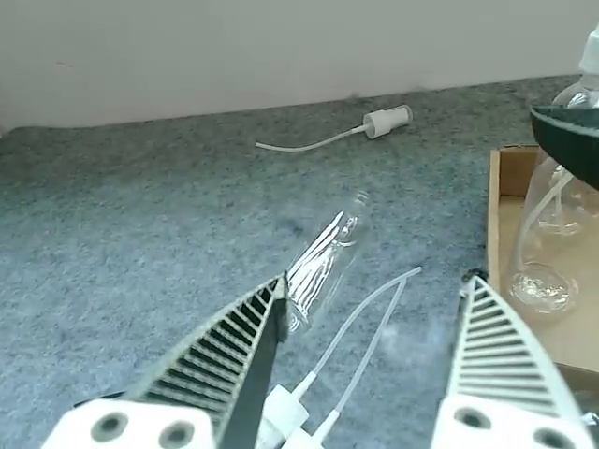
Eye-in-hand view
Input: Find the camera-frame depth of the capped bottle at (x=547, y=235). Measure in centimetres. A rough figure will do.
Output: 27cm.
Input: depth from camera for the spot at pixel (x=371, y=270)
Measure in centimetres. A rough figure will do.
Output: 28cm.
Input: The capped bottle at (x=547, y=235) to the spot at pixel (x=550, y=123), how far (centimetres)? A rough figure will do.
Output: 16cm.
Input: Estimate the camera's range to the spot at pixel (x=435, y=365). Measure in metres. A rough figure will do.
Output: 0.23m.
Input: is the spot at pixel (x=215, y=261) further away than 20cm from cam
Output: Yes.
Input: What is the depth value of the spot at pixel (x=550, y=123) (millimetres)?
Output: 143mm.
